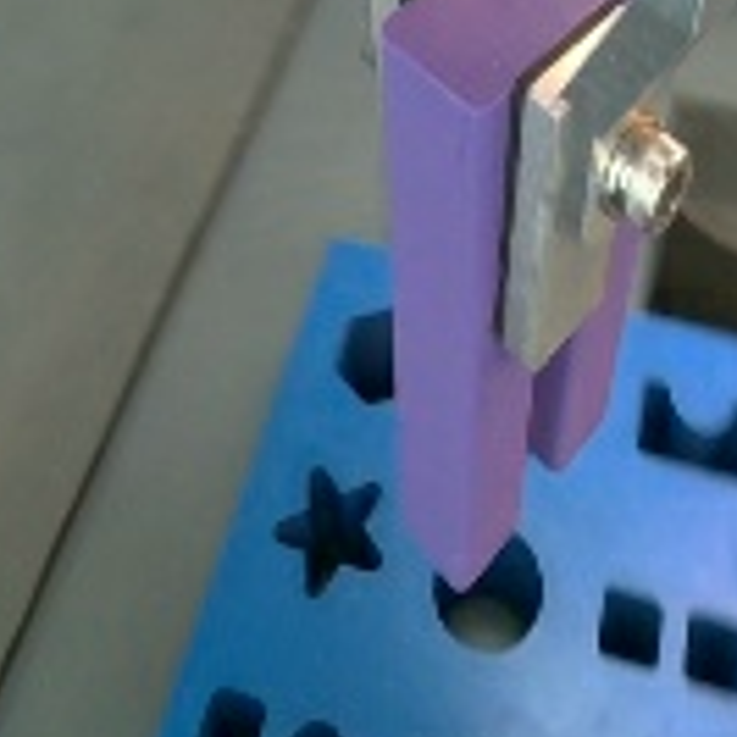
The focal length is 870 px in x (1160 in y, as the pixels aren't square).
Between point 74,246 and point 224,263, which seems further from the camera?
point 224,263

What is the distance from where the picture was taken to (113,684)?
38.0 cm

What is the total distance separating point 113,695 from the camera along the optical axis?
0.378 metres

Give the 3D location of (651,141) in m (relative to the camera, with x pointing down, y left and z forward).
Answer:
(-0.022, -0.037, 0.113)

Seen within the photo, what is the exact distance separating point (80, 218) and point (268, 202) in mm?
107

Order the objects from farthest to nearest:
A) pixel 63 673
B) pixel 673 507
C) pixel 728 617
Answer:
pixel 63 673 → pixel 673 507 → pixel 728 617

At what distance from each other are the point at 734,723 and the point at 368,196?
0.970ft

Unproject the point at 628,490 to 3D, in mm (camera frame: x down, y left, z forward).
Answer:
(38, -107, 348)

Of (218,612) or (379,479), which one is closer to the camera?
(218,612)

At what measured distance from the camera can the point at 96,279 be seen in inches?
17.63

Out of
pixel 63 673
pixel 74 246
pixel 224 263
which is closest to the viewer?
pixel 63 673

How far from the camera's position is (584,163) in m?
0.117

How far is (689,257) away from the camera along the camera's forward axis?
0.400 metres

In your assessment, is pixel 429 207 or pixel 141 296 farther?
pixel 141 296

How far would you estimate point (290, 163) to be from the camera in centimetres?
52.1

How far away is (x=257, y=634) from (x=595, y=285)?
223 mm

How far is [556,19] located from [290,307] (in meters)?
0.355

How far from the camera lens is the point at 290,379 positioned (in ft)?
1.269

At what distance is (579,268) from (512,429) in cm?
3.8

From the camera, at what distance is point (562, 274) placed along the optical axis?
132mm

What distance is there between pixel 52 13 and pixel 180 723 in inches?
11.44

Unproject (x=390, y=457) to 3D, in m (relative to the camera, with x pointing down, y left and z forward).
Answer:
(0.028, -0.010, 0.365)

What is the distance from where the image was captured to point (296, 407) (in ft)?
1.246
